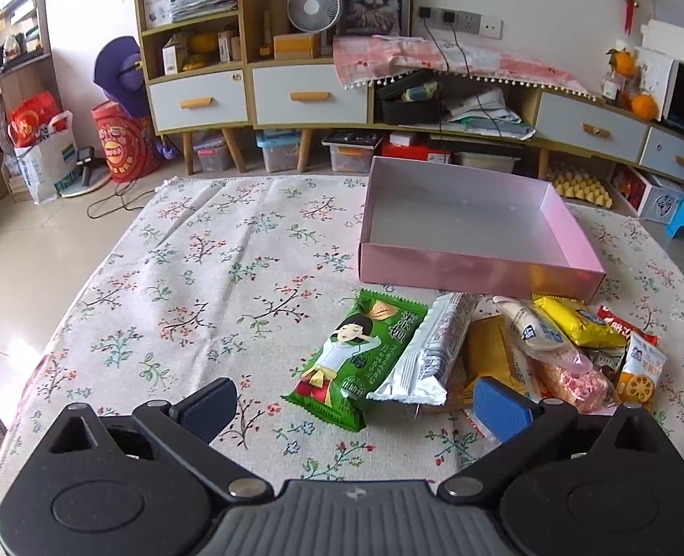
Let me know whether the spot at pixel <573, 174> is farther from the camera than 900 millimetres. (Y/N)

Y

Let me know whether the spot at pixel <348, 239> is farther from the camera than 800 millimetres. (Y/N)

N

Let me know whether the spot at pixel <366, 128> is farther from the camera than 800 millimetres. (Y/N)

Y

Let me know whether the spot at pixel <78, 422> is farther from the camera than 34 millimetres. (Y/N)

Y

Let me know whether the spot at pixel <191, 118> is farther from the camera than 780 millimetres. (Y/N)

Y

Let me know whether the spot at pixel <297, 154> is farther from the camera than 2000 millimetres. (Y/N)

N

